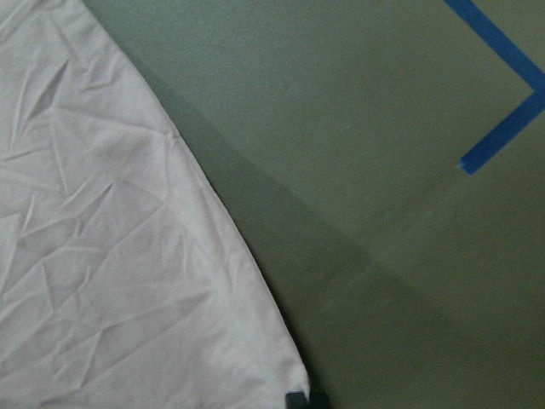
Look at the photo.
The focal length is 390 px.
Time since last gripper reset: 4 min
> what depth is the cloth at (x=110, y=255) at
8.3 in
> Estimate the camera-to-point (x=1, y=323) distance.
8.4 in
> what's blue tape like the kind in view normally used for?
It's normally used for masking edges or marking out spots on a surface.
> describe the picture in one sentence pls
A wrinkled pale cloth covers the left side of a plain grey-green surface, with an angled piece of blue tape at the upper right.
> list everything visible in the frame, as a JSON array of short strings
["wrinkled white cloth", "blue tape", "grey-green surface", "dark gripper tip at the bottom edge"]
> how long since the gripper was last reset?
The gripper was last reset 4 minutes ago.
